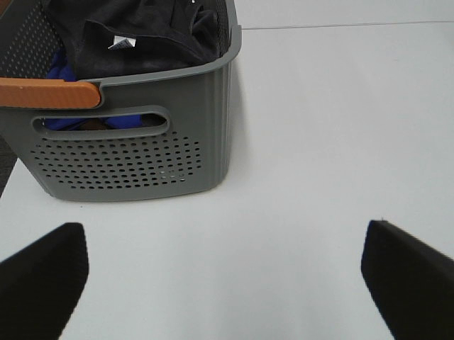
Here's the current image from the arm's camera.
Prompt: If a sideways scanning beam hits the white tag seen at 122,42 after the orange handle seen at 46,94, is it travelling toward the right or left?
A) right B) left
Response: A) right

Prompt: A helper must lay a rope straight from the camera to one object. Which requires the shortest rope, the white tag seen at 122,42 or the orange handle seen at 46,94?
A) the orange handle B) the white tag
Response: A) the orange handle

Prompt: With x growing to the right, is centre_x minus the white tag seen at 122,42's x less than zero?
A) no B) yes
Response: A) no

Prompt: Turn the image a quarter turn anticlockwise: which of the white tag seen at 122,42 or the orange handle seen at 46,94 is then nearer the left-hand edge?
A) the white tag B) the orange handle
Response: A) the white tag

